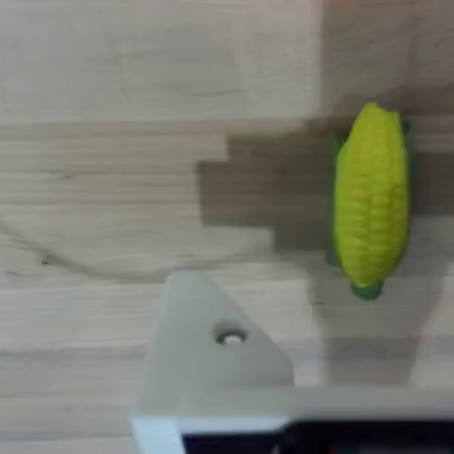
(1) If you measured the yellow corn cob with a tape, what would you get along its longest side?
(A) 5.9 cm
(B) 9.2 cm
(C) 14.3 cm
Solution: B
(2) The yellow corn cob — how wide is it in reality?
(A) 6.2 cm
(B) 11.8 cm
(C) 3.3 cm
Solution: C
